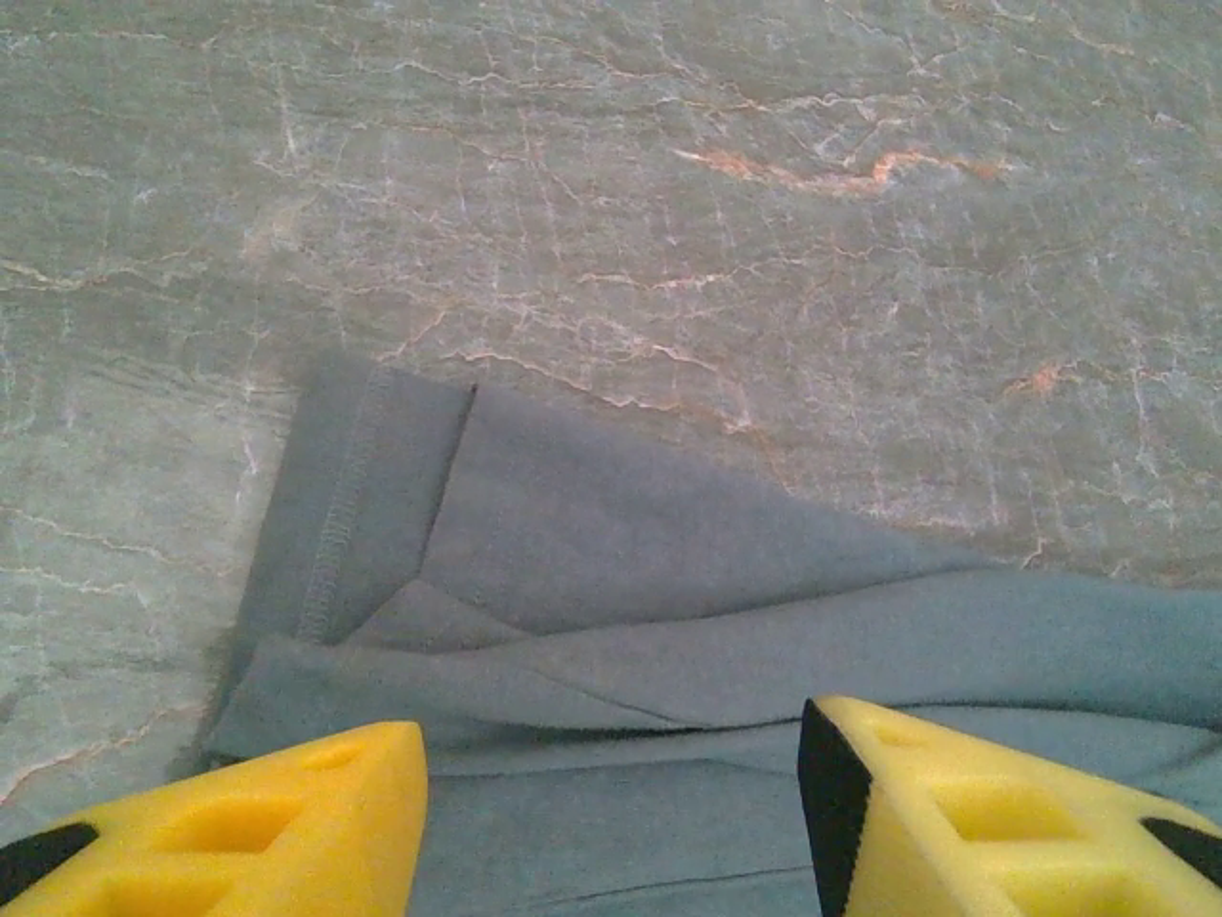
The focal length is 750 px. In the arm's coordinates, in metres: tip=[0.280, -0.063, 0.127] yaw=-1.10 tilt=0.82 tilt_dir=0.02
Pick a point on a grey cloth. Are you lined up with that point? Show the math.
Grey cloth: pixel (604, 616)
Spot straight below the gripper: (444, 703)
Gap right in the image ≈ 0.050 m
Gap up in the image ≈ 0.023 m
Image right, in the arm's axes = (cos(yaw), sin(yaw)) = (cos(-1.10), sin(-1.10)) = (0.454, -0.891)
Image up, in the arm's axes = (-sin(yaw), cos(yaw)) = (0.891, 0.454)
Move = gap right · image right + gap up · image up = 0.050 · (0.454, -0.891) + 0.023 · (0.891, 0.454) = (0.043, -0.034) m
Target = tip + move = (0.280, -0.063) + (0.043, -0.034) = (0.323, -0.097) m
Distance to move = √(0.043² + (-0.034)²) = 0.055 m
Lined up (within 0.02 m)? 0.055 ≥ 0.02, so no
